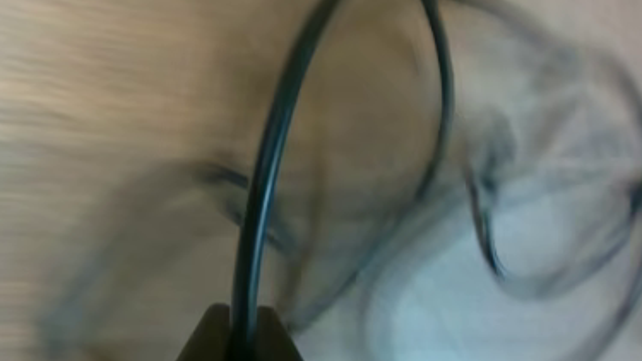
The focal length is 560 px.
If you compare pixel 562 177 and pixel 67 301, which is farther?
pixel 562 177

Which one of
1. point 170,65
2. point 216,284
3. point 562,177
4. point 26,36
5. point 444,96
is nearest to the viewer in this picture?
point 26,36

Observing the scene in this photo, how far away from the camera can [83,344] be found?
18.0 cm

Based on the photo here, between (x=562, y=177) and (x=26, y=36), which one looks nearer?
(x=26, y=36)

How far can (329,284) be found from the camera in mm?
220

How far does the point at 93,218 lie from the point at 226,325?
10.7cm

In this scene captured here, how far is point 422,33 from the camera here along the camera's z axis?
21.4 cm

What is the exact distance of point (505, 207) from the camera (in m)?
0.253

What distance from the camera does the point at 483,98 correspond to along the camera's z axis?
23.5 centimetres

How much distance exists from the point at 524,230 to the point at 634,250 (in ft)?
0.249

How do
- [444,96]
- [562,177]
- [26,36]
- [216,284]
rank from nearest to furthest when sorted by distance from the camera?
[26,36], [216,284], [444,96], [562,177]

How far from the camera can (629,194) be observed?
28.8cm

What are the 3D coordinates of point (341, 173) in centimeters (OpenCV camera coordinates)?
(0.7, -0.3, 21.1)

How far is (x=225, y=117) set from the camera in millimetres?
186

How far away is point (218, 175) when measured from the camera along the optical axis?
0.189 meters

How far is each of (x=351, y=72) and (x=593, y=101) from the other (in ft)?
0.411

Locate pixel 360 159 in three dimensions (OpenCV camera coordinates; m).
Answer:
(0.014, -0.008, 0.214)

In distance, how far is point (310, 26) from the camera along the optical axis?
0.632 ft

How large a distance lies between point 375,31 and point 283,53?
38 mm

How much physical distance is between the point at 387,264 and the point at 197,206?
3.30 inches

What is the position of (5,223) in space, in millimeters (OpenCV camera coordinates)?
(-96, 14, 160)

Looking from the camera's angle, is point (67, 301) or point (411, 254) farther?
point (411, 254)

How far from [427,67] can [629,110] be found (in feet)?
0.384
